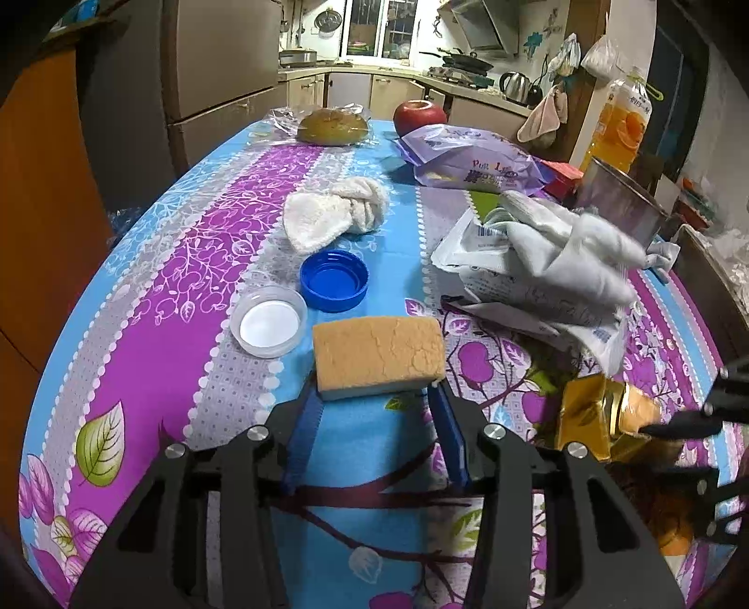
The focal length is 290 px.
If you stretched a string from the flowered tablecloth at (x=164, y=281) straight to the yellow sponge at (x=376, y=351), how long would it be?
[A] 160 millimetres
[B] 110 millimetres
[A]
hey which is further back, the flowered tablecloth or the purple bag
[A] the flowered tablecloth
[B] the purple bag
[B]
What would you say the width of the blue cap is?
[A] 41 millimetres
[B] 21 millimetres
[A]
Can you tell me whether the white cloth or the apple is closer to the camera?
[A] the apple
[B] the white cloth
[B]
